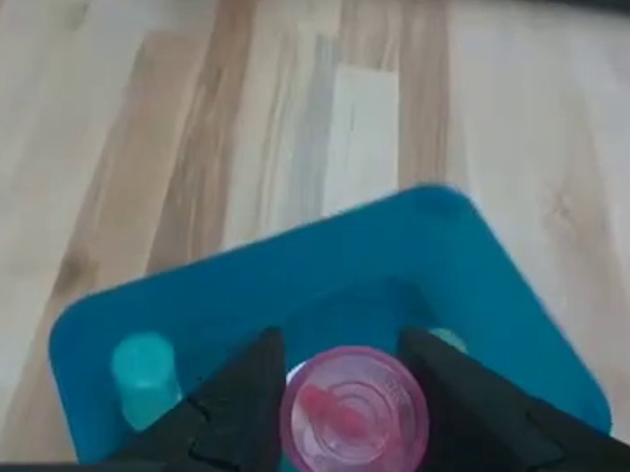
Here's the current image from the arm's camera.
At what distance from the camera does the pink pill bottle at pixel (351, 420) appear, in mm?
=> It's roughly 81 millimeters from the lens.
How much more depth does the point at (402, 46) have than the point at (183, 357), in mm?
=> Something like 143 millimeters.
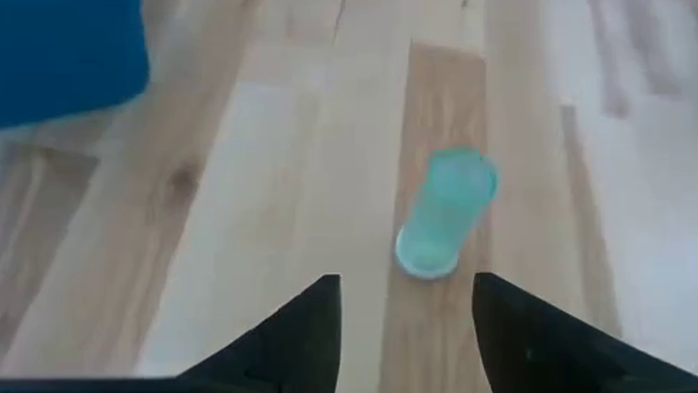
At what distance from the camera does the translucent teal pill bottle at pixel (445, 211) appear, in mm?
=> It's roughly 148 millimeters from the lens.
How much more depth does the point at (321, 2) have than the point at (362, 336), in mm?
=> Something like 99 millimeters.
